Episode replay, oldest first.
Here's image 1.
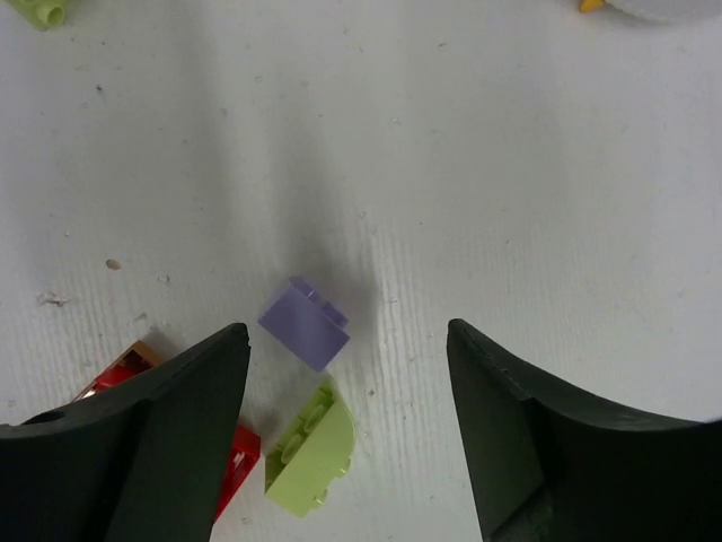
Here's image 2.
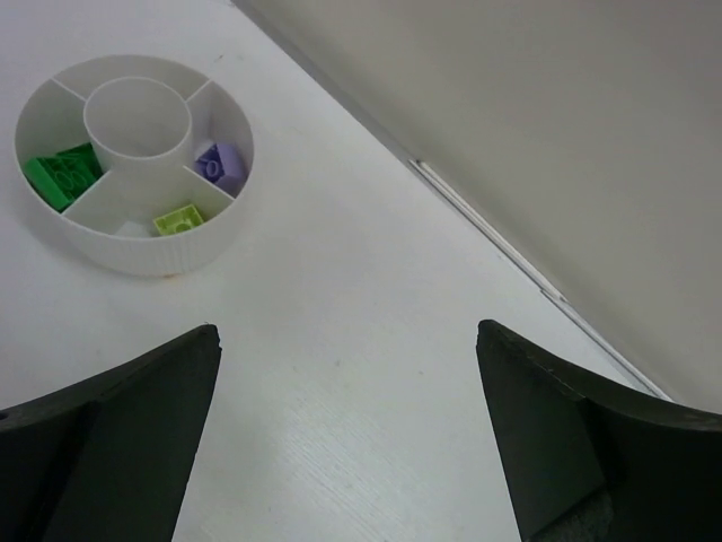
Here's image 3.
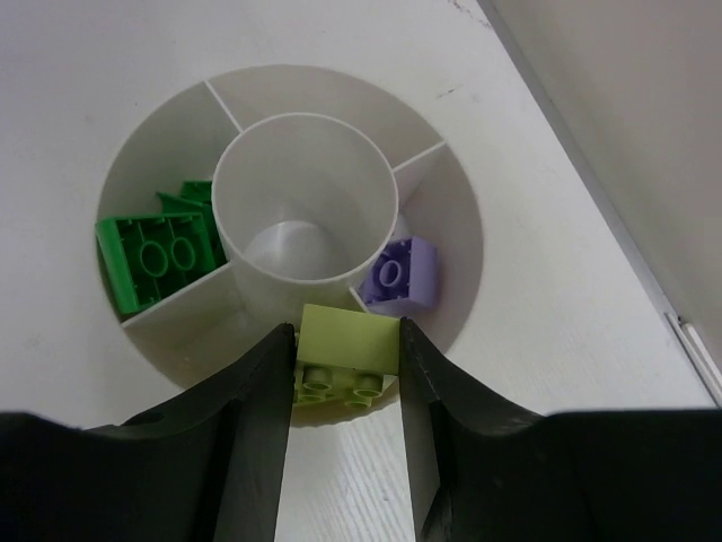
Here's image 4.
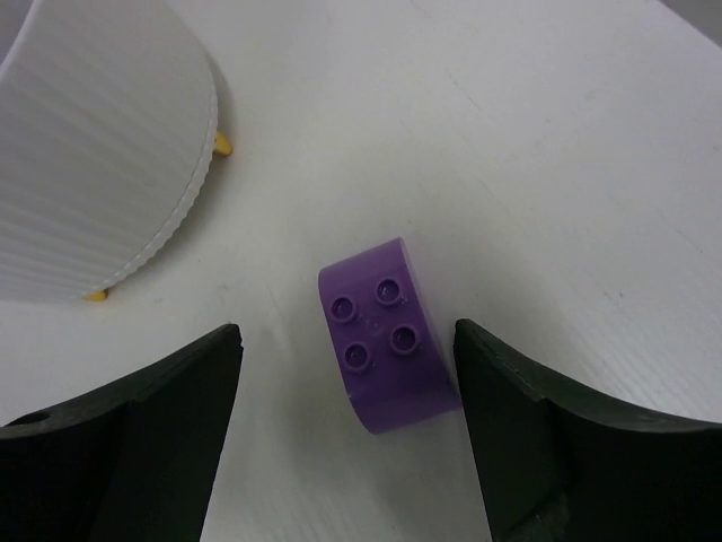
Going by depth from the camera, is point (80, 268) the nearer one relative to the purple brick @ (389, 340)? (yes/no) No
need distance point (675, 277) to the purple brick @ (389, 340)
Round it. Around 0.09 m
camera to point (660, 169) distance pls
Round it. Around 0.15 m
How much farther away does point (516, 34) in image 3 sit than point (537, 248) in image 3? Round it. Around 0.07 m
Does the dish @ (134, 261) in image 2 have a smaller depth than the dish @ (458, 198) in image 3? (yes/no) No
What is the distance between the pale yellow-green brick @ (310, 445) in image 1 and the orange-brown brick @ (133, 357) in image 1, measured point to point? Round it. Around 0.08 m
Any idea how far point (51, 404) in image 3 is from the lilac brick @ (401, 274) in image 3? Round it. Around 0.18 m
